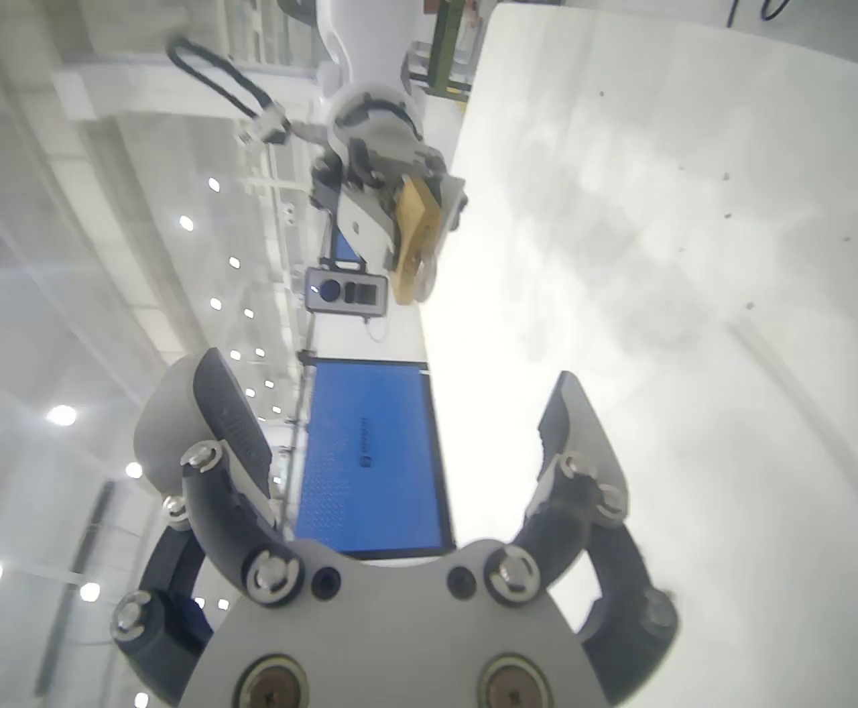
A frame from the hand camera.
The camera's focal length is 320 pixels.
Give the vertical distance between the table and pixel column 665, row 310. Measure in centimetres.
0.0
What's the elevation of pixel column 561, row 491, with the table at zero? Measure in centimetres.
13.5
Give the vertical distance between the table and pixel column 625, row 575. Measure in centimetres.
12.9
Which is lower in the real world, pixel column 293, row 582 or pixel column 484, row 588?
pixel column 484, row 588
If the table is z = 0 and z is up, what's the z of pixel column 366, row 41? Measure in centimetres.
18.8
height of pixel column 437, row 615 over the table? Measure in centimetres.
17.2
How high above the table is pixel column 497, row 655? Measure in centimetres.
16.4
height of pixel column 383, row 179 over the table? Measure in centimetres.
17.6
